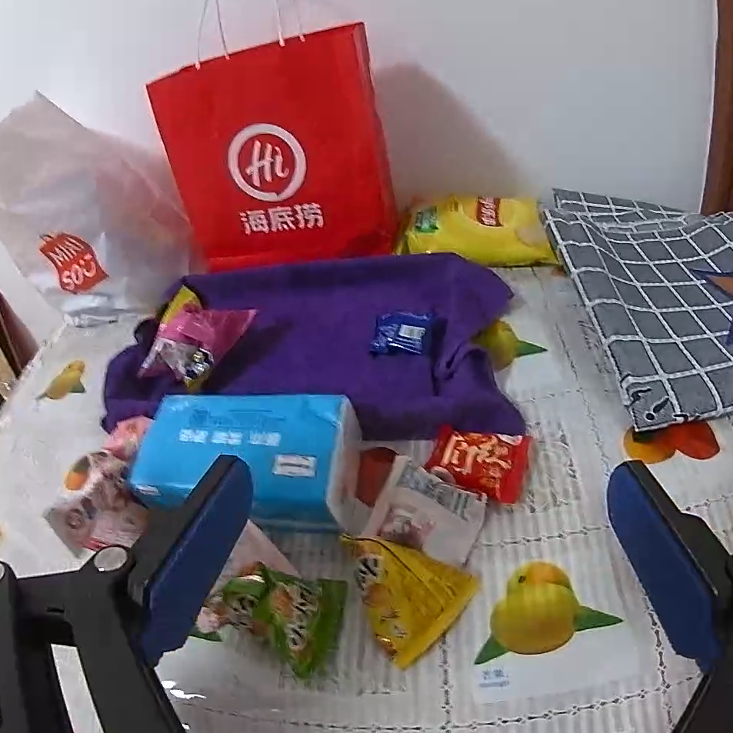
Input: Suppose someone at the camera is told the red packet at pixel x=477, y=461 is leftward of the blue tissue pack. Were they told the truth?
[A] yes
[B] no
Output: B
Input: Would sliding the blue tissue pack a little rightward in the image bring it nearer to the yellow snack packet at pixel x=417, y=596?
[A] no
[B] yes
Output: B
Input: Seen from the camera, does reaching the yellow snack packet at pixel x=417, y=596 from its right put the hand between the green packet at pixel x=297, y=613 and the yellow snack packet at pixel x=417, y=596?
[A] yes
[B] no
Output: B
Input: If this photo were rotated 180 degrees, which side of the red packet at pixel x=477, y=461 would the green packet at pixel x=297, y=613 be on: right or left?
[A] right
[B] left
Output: A
